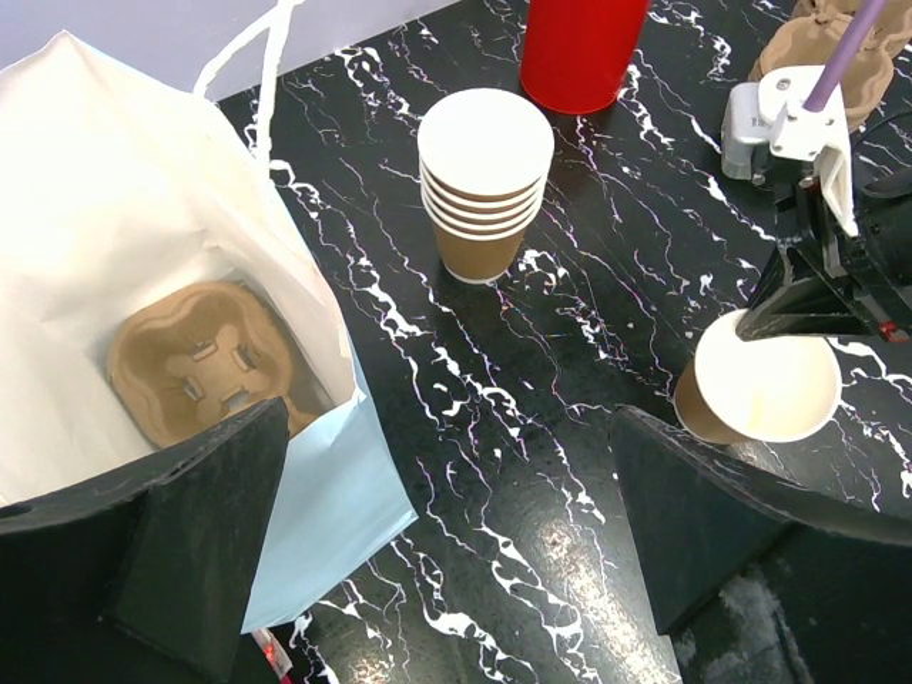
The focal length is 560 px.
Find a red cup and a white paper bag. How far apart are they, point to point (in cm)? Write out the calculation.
Red cup: pixel (580, 42), depth ≈ 47.9 cm
White paper bag: pixel (137, 200), depth ≈ 28.9 cm
Gap in the image plane ≈ 33.3 cm
Depth gap = 47.9 - 28.9 = 19.0 cm
Straight-line distance = sqrt(gap in the image plane^2 + depth gap^2) = sqrt(33.3^2 + 19.0^2) = 38.3 cm
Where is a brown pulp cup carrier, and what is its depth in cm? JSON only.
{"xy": [204, 352], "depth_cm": 40.6}
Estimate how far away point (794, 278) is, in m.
0.30
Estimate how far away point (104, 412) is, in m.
0.33
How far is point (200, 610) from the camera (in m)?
0.10
